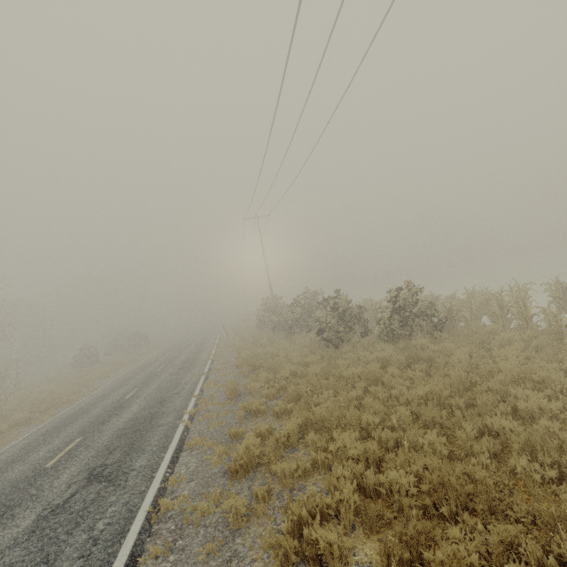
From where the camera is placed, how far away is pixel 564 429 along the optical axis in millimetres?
5223

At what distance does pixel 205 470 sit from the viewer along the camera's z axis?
255 inches

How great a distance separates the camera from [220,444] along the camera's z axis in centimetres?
754

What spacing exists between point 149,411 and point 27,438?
5.26 meters

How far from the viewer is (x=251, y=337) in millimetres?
25453

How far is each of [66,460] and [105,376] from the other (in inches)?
695

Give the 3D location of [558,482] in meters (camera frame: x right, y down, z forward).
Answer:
(4.03, 2.92, 4.16)

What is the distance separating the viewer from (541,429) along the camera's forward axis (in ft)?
15.0

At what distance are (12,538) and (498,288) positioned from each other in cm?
3091

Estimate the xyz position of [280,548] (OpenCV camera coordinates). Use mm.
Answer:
(-44, 3747, 4004)

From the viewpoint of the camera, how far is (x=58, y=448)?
30.2 feet

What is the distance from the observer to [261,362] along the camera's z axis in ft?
46.3

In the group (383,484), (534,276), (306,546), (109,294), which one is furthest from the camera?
(109,294)

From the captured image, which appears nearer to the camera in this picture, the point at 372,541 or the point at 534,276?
the point at 372,541

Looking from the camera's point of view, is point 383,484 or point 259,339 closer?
point 383,484

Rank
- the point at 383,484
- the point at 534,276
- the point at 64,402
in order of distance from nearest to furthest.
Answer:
the point at 383,484, the point at 64,402, the point at 534,276

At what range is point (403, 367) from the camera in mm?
9719

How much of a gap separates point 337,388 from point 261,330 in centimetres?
1963

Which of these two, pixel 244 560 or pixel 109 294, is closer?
pixel 244 560
